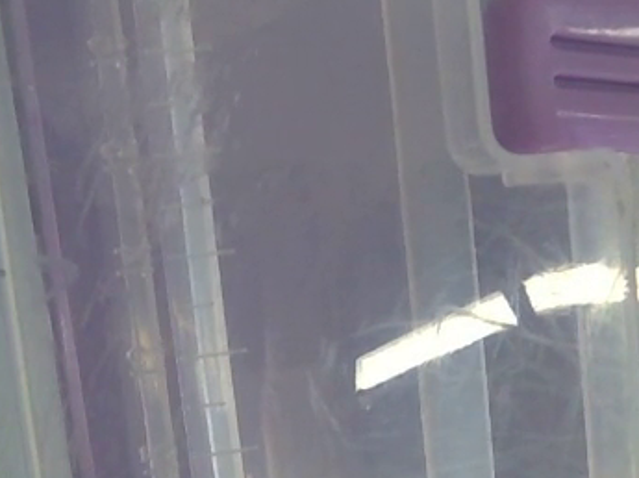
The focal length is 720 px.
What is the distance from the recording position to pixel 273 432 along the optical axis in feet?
0.640

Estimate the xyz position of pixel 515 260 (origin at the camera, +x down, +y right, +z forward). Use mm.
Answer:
(7, 58, 215)

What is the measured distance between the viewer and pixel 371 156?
8.02 inches

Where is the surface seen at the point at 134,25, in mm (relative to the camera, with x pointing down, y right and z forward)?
(-54, -47, 189)

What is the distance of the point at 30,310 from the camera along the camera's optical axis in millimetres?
182

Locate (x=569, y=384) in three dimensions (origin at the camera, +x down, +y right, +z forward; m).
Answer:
(0.045, 0.077, 0.219)

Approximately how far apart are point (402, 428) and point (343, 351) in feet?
0.093

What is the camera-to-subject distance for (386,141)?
8.06 inches

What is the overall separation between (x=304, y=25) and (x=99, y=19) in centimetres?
5.3

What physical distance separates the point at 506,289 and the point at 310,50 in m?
0.089

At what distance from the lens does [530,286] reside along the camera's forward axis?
0.709ft

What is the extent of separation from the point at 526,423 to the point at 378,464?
4.9cm

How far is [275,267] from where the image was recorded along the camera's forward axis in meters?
0.197

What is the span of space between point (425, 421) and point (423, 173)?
7.1 centimetres

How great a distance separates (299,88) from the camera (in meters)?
0.200

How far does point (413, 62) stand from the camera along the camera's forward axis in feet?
0.681

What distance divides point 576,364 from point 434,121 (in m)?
0.087

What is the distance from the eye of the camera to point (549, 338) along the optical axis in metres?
0.217
